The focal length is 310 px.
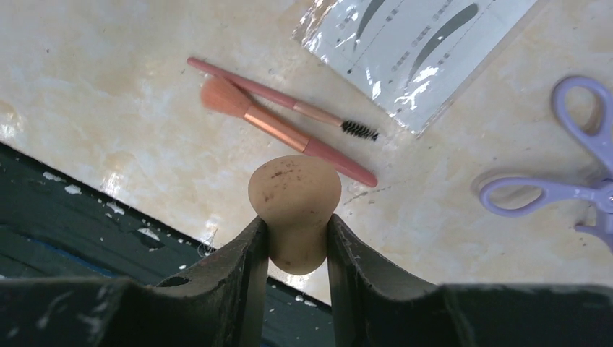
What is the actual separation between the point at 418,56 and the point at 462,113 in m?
0.04

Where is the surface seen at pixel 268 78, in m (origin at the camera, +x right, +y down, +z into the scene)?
(-0.022, -0.056, 0.180)

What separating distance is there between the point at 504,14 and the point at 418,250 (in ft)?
0.49

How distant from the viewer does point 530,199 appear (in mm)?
195

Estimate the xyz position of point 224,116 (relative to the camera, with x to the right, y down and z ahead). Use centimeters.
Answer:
(-5.1, -3.7, 19.2)

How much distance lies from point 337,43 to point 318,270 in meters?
0.16

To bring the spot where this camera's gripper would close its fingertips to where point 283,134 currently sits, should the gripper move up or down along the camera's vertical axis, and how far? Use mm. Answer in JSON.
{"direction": "up", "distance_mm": 44}

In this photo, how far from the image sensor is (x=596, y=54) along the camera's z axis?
16.0cm

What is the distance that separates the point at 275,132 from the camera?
184 millimetres

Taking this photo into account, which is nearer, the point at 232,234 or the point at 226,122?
the point at 226,122

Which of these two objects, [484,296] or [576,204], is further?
[576,204]

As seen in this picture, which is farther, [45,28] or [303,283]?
[303,283]

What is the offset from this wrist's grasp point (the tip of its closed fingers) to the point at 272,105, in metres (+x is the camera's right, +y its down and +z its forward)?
(-0.016, -0.062, 0.037)

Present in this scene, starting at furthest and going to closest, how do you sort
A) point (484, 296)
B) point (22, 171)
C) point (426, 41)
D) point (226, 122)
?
point (22, 171) → point (226, 122) → point (426, 41) → point (484, 296)

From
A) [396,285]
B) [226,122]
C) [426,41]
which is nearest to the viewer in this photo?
[396,285]

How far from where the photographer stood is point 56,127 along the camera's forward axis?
20.5 centimetres

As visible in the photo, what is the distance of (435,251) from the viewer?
21.7 centimetres

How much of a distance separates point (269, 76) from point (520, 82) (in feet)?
0.45

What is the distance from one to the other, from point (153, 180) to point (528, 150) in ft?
0.79

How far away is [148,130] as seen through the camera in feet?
0.66

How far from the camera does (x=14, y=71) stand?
192 millimetres

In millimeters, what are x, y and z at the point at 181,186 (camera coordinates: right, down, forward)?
(-86, 7, 214)

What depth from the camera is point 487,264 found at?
0.22 meters

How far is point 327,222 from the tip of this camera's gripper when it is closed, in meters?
0.02

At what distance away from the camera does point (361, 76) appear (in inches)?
6.83

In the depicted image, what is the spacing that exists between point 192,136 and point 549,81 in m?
0.21

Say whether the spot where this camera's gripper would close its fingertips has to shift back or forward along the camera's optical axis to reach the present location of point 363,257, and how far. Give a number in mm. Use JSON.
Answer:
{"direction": "back", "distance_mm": 58}
